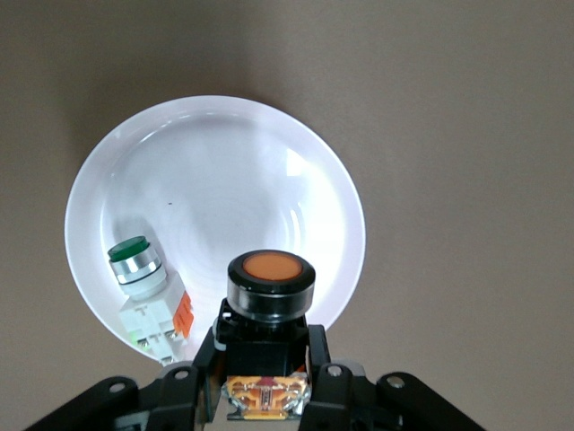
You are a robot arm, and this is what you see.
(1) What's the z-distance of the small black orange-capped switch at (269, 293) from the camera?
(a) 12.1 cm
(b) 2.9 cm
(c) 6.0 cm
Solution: (a)
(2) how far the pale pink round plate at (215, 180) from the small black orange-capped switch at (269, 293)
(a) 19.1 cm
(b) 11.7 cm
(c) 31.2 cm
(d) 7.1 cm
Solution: (b)
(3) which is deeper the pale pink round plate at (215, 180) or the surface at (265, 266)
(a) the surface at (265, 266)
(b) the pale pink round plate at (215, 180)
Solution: (b)
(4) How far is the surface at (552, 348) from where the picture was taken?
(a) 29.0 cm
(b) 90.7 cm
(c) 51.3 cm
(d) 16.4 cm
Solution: (a)
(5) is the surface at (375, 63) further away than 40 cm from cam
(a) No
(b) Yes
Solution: (a)
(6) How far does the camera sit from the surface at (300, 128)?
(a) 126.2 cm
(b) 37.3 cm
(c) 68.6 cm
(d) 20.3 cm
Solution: (d)
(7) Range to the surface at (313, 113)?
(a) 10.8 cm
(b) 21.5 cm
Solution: (b)
